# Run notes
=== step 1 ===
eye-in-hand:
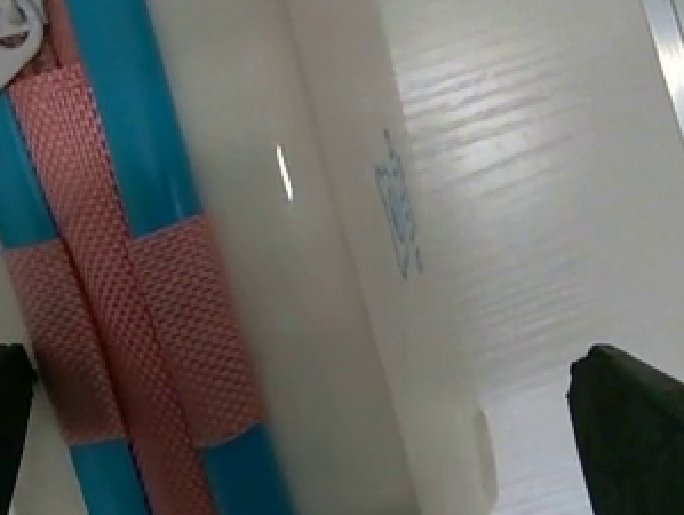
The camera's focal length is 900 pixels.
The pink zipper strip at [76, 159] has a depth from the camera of 0.132 m.
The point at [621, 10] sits 0.273 m from the camera.
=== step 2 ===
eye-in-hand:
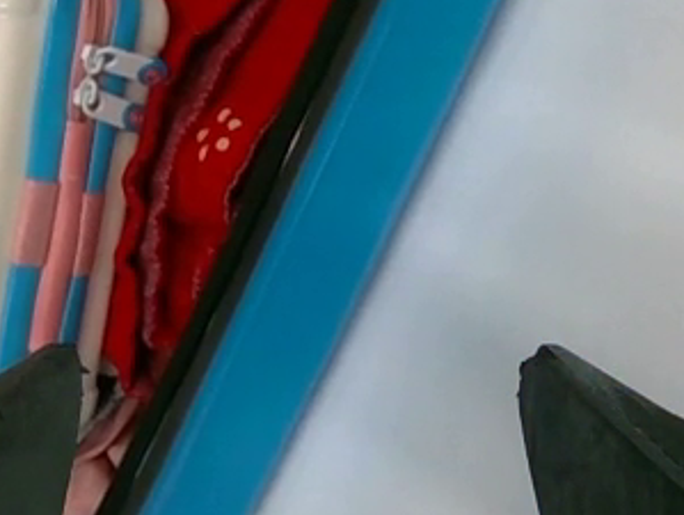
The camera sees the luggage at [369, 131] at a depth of 0.376 m.
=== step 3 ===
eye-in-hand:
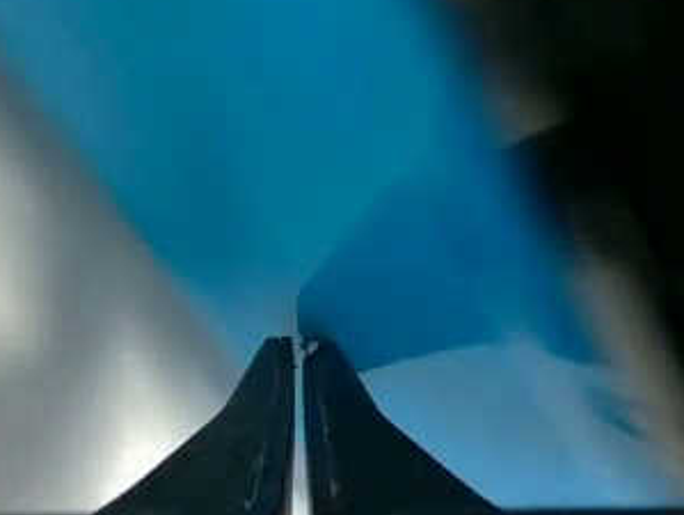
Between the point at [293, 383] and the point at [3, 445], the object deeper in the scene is the point at [3, 445].
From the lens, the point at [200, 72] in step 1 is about 0.129 m away.
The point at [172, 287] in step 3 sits 0.175 m from the camera.
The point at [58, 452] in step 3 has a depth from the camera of 0.156 m.
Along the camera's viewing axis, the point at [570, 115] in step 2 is 0.400 m out.
